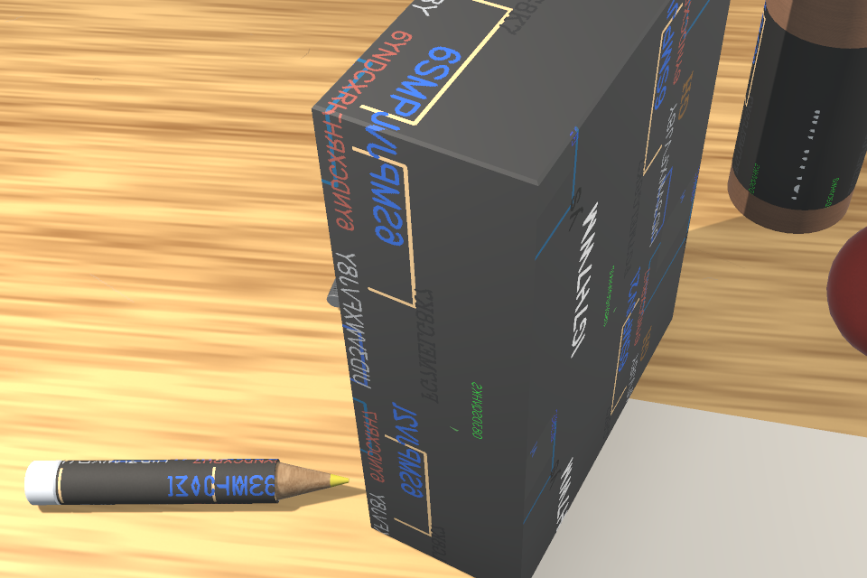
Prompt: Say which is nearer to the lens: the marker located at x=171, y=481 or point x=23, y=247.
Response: marker located at x=171, y=481

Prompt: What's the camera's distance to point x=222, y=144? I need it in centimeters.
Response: 58.4

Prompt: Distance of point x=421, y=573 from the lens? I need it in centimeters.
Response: 42.2

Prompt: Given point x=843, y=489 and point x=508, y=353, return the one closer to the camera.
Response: point x=508, y=353

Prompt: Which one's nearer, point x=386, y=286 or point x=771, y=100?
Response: point x=386, y=286

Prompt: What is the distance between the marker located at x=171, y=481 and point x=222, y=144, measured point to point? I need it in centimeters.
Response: 20.8

